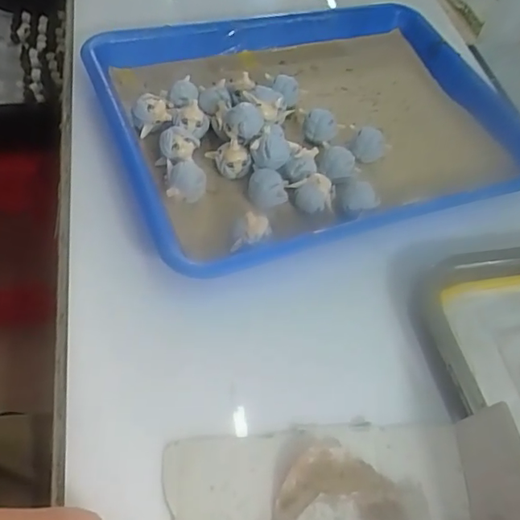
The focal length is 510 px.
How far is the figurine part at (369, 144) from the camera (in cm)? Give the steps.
Endpoints: (366, 126), (366, 163)
Physical span ≈ 2.9 cm
Apparent span = 163 − 126 = 37 px
Depth = focal length × physical span ÷ apparent span = 510 × 2.9 ÷ 37 = 40.0 cm
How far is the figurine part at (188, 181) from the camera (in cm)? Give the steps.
Endpoints: (189, 159), (189, 203)
Physical span ≈ 3.1 cm
Apparent span = 203 − 159 = 44 px
Depth = focal length × physical span ÷ apparent span = 510 × 3.1 ÷ 44 = 35.9 cm
